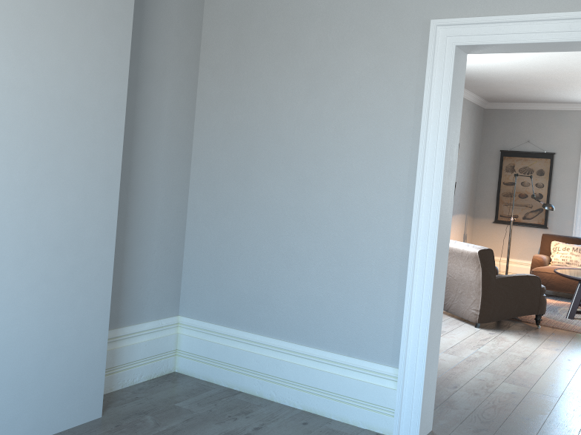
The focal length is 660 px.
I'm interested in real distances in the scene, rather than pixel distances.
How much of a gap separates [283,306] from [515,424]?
151cm

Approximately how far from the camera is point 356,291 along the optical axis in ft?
12.1

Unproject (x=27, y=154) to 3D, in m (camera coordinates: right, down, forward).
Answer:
(-1.15, -0.28, 2.82)

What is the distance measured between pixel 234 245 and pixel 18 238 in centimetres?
151

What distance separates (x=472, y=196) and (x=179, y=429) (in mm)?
7881

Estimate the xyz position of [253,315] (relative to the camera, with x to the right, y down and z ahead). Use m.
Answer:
(-0.22, 0.60, 4.02)

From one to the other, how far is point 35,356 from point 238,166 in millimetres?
1674

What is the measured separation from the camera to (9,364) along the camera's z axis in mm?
2863

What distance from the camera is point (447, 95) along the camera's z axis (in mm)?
3400

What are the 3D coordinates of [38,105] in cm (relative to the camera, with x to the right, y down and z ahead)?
(-111, -49, 284)

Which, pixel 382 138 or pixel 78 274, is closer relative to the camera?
pixel 78 274

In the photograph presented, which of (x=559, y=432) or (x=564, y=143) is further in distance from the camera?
(x=564, y=143)

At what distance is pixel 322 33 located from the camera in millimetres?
3765

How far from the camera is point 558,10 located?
124 inches

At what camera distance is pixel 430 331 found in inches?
137

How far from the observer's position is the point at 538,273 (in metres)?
8.84

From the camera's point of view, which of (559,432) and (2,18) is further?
(559,432)

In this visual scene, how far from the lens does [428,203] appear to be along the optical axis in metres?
3.45

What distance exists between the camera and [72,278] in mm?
3121

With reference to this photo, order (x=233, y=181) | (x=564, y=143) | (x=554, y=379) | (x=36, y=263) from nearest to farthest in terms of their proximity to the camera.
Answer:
(x=36, y=263)
(x=233, y=181)
(x=554, y=379)
(x=564, y=143)

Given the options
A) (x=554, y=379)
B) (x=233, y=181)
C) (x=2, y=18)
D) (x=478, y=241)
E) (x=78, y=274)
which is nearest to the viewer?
(x=2, y=18)

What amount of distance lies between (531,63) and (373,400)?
189 inches

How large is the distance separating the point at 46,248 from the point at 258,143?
1.50 metres
